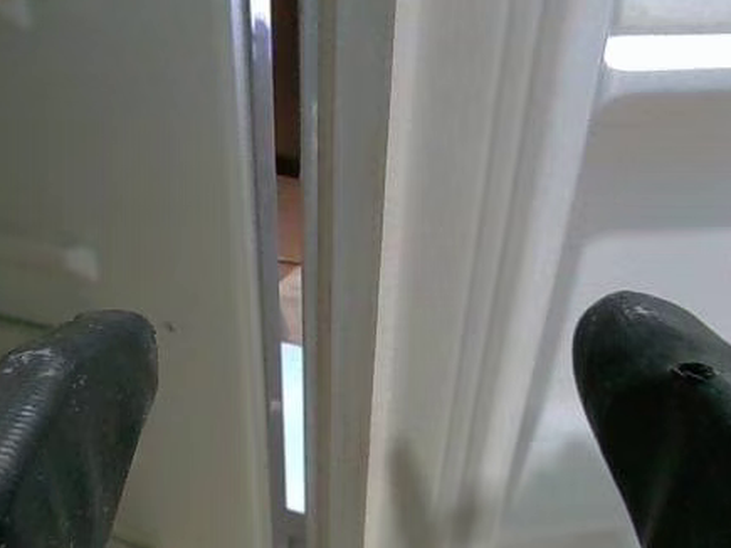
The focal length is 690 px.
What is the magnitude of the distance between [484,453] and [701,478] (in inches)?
7.37

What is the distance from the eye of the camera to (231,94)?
275mm

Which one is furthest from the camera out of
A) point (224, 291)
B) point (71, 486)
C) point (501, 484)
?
point (224, 291)

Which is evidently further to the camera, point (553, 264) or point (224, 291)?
point (224, 291)

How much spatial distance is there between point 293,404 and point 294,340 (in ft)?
0.135

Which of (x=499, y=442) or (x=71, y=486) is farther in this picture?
(x=499, y=442)

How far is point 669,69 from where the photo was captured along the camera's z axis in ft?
0.629

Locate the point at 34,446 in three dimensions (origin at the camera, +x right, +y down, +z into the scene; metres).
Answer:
(-0.031, 0.016, 0.061)

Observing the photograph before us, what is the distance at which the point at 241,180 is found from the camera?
29.4 cm

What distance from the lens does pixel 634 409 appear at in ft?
0.283

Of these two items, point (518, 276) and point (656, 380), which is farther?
point (518, 276)

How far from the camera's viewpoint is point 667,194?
296mm

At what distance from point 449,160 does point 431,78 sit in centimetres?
3.0

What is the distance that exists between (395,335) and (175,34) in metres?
0.157

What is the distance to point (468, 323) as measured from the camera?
0.246 meters

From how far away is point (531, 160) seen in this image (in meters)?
0.197

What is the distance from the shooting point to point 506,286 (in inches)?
8.65

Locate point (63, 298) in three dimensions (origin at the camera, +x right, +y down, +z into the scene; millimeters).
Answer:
(-163, 13, 357)

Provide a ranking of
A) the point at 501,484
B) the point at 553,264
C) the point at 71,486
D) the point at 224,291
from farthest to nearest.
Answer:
the point at 224,291
the point at 501,484
the point at 553,264
the point at 71,486

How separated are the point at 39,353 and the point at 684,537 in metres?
0.074

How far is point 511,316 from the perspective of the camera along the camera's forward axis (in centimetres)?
22.3

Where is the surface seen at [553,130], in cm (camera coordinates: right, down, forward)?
(5.1, -3.9, 19.0)

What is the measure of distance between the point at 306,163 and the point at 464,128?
0.074m
